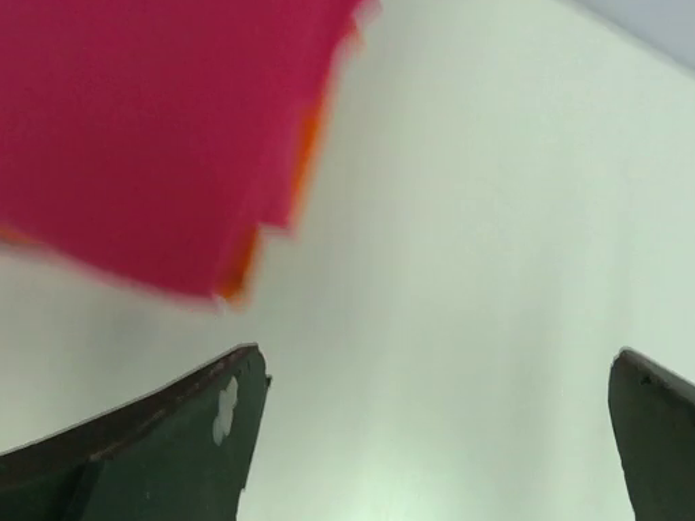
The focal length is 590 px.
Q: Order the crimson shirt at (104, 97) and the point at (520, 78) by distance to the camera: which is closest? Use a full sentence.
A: When the crimson shirt at (104, 97) and the point at (520, 78) are compared by distance to the camera, the closer is the crimson shirt at (104, 97).
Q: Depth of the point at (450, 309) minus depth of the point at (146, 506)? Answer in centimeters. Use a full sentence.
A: Compared with the point at (146, 506), the point at (450, 309) is farther from the lens by 26.8 centimeters.
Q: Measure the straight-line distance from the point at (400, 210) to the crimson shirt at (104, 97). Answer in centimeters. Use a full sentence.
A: Measured in 3D, the distance from the point at (400, 210) to the crimson shirt at (104, 97) is 17.5 centimeters.
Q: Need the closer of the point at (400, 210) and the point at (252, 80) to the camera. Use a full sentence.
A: Between the point at (400, 210) and the point at (252, 80), the lens is nearest to the point at (252, 80).
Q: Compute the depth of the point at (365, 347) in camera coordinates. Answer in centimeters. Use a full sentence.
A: Seen from the camera, the point at (365, 347) lies at a depth of 34.1 centimeters.
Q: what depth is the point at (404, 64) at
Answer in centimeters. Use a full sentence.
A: The point at (404, 64) appears at a camera distance of 38.4 centimeters.
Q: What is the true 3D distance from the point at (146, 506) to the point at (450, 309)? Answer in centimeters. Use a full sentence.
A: The direct distance between the point at (146, 506) and the point at (450, 309) works out to 28.4 centimeters.
